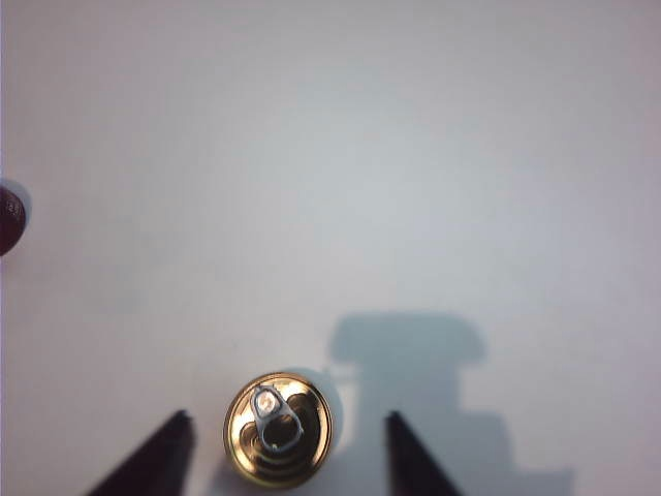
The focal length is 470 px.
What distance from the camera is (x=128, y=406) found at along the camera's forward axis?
0.896 ft

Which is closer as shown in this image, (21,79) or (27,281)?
(27,281)

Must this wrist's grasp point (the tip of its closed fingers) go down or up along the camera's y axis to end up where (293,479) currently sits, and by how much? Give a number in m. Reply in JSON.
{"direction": "down", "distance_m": 0.074}

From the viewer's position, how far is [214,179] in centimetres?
32.0

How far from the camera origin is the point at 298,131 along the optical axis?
1.083 feet

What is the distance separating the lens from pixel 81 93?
1.140ft

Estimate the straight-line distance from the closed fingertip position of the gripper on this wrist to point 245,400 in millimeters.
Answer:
152

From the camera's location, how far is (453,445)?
261 millimetres

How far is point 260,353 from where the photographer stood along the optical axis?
28.1cm

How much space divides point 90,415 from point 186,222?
0.127m

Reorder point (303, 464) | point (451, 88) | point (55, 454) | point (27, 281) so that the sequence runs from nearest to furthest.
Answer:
point (303, 464) < point (55, 454) < point (27, 281) < point (451, 88)

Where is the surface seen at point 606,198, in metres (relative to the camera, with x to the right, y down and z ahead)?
(0.175, -0.031, 0.306)

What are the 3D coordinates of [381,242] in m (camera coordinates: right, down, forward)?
(0.029, -0.003, 0.301)

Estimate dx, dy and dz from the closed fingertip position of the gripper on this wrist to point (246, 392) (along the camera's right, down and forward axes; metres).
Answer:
(-0.037, 0.037, 0.144)

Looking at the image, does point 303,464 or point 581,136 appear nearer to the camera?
point 303,464

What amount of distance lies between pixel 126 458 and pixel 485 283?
0.232 metres

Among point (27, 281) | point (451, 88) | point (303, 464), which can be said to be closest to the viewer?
point (303, 464)

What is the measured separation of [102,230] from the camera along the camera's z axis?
12.22 inches

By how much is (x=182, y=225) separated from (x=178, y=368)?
0.091 m

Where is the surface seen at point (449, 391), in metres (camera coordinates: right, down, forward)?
(0.065, 0.083, 0.270)

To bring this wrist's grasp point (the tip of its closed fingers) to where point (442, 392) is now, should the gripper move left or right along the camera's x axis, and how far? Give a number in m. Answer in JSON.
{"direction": "right", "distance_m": 0.070}

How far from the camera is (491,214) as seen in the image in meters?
0.305

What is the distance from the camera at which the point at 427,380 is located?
273mm

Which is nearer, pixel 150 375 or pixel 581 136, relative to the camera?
pixel 150 375

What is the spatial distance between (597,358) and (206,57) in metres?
0.334

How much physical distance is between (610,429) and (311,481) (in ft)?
0.550

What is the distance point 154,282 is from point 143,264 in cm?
1.5
